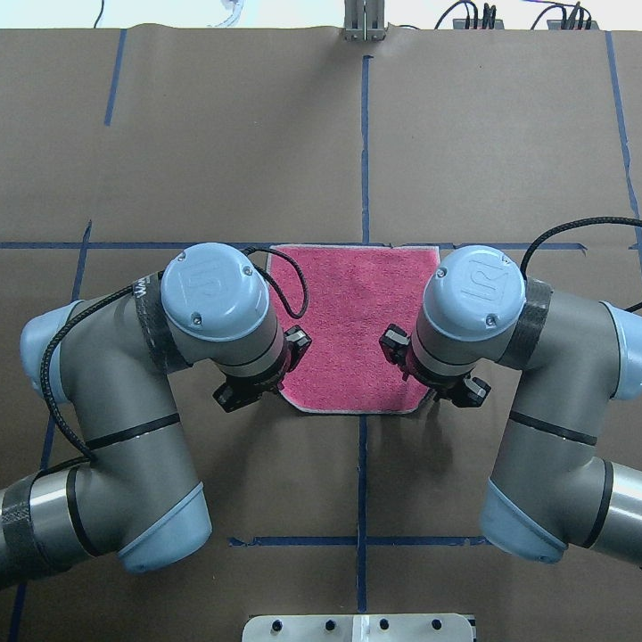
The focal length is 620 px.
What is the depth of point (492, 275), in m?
0.492
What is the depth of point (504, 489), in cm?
51.3
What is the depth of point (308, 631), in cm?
70.6
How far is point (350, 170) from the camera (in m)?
0.942
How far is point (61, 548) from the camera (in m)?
0.473
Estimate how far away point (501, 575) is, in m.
0.741
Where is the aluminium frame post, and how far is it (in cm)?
(364, 20), 99.1 cm
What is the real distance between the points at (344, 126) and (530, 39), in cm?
35.0
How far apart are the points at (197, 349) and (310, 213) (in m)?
0.452
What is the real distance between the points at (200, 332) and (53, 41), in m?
0.821
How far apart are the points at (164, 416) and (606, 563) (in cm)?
55.4
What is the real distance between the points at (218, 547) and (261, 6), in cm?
98.3
